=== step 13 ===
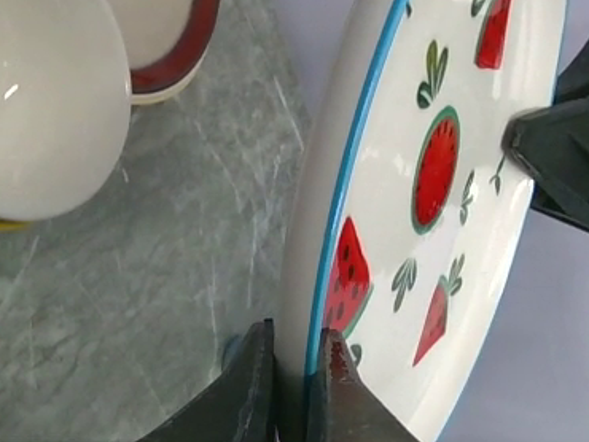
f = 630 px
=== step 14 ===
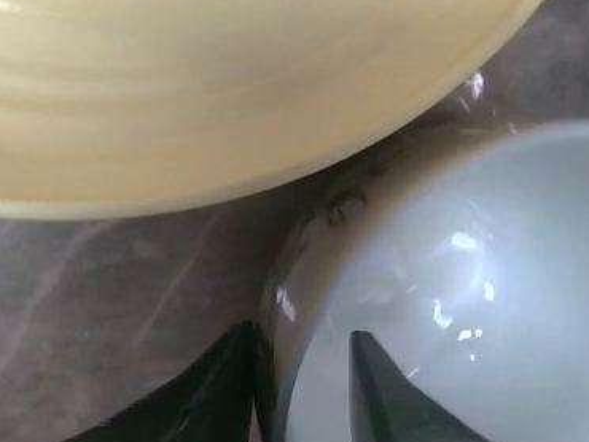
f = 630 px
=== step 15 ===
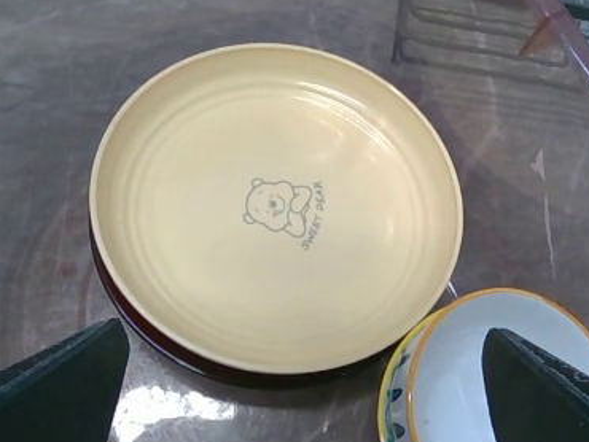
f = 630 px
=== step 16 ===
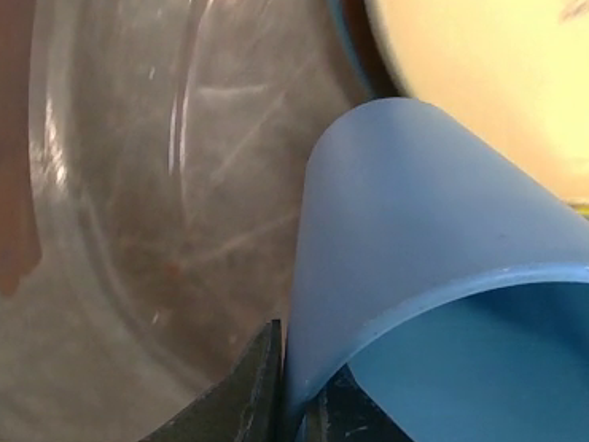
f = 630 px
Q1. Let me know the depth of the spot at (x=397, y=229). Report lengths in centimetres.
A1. ~11.9 centimetres

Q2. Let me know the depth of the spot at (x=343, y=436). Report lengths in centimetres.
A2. ~8.0 centimetres

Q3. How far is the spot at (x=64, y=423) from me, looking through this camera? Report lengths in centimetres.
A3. ~29.7 centimetres

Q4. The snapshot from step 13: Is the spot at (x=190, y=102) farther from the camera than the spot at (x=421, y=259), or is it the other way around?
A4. the spot at (x=190, y=102)

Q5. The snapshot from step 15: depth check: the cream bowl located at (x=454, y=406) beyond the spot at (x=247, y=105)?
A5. no

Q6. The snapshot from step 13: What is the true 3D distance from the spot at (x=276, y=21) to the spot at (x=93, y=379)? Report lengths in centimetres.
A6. ~39.3 centimetres

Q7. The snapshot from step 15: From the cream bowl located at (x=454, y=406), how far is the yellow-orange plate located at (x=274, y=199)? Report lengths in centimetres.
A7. ~15.4 centimetres

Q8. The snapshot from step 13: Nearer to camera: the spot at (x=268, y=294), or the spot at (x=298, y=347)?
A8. the spot at (x=298, y=347)

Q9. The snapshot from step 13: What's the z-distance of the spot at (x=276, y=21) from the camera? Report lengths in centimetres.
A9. ~62.8 centimetres

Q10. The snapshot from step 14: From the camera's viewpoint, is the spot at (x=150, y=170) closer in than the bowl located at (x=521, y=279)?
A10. yes

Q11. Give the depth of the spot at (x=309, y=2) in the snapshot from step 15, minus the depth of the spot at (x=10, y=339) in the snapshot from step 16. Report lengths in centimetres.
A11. 18.9 centimetres

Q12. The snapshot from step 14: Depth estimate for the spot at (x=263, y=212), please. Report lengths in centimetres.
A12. ~18.1 centimetres

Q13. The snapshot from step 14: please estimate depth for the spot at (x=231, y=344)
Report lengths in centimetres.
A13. ~12.7 centimetres

